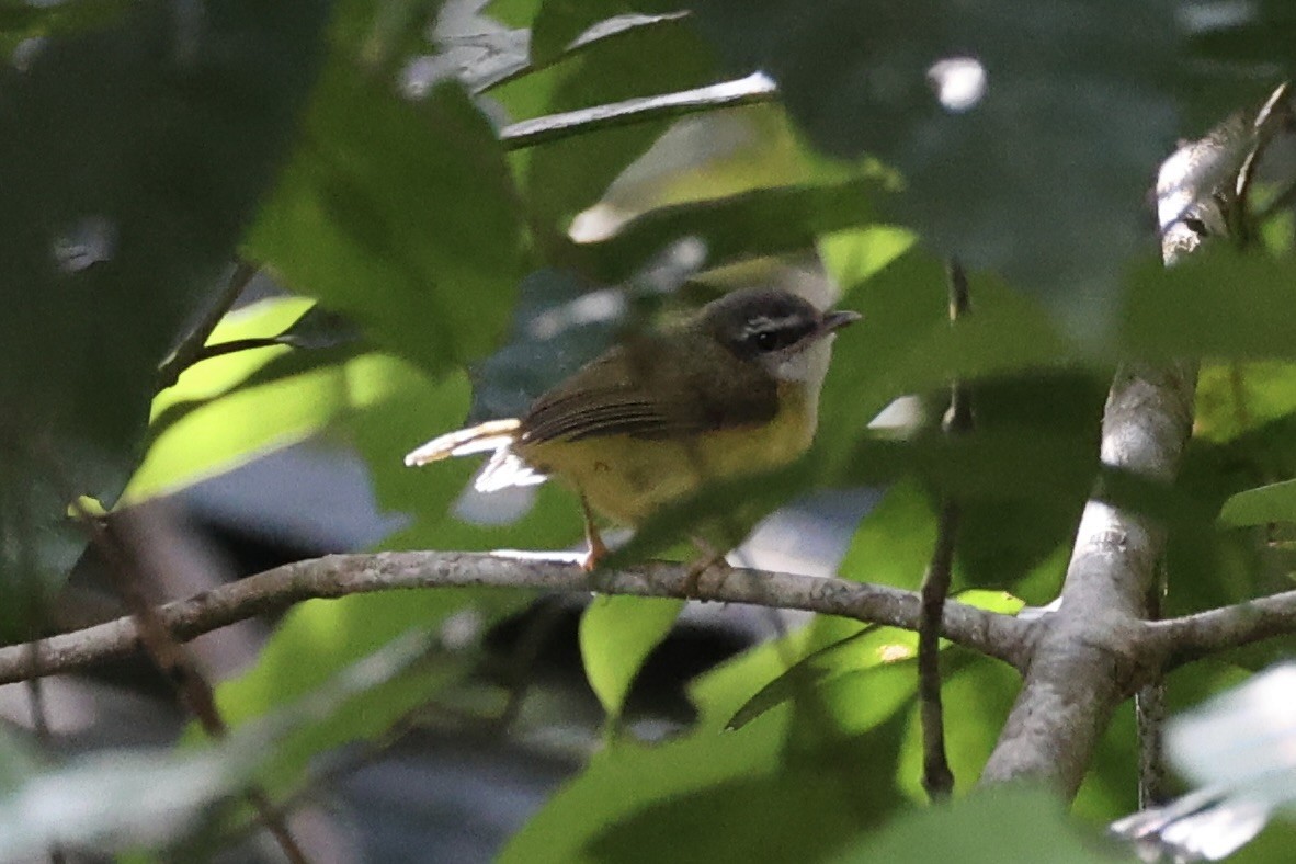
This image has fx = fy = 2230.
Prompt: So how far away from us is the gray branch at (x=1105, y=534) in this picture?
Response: Around 0.601 m.

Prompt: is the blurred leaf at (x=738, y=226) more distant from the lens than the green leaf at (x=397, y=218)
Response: Yes.

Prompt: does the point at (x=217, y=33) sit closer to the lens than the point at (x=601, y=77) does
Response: Yes.

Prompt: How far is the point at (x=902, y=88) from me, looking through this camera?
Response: Around 0.361 m.

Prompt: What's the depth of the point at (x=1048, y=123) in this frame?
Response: Around 0.353 m.

